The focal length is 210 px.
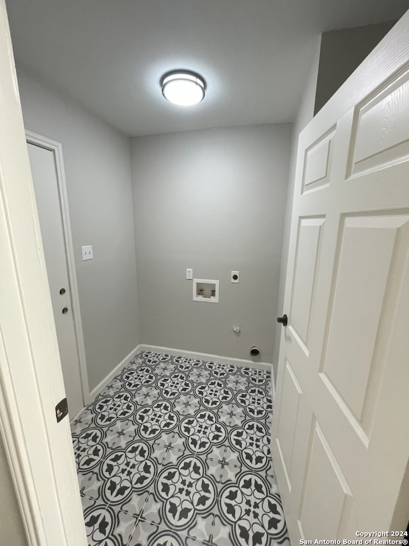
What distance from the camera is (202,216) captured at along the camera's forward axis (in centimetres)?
210

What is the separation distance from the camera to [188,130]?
1968 mm

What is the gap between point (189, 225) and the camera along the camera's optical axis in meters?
2.15

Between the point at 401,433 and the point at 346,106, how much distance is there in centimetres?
91

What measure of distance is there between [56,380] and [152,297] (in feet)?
6.21

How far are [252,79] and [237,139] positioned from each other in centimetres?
62

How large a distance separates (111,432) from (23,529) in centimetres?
125

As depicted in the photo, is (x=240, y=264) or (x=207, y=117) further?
(x=240, y=264)

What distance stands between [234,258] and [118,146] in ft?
5.04

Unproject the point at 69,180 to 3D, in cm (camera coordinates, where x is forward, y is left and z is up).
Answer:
(154, 99, 67)

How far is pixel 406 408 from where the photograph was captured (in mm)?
436

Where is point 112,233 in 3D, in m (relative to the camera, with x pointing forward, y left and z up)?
(1.98, 0.87, 0.37)

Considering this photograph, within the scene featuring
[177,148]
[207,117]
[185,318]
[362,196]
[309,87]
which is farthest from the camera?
[185,318]

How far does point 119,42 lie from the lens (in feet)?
3.34

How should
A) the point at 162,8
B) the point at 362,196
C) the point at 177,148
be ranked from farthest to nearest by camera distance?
the point at 177,148, the point at 162,8, the point at 362,196

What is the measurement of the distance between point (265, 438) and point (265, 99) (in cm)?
242

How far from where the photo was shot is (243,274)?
84.0 inches

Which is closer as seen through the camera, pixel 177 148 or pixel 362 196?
pixel 362 196

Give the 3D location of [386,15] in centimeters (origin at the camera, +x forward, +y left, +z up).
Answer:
(89, -77, 109)

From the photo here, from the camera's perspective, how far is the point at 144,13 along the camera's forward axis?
876 millimetres

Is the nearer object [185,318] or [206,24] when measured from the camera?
[206,24]

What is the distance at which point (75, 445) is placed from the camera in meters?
1.49

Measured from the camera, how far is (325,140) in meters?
0.82
